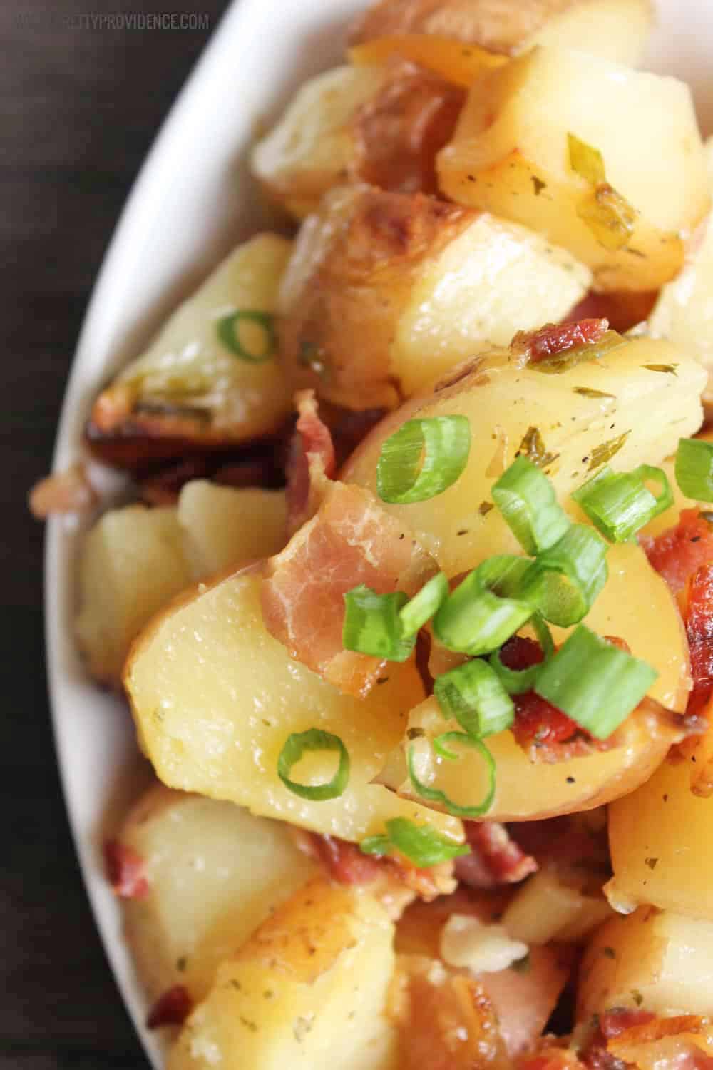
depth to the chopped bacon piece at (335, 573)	0.19 m
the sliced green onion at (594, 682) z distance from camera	0.18 m
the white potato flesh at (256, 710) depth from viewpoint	0.20 m
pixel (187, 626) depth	0.20 m
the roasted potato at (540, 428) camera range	0.19 m
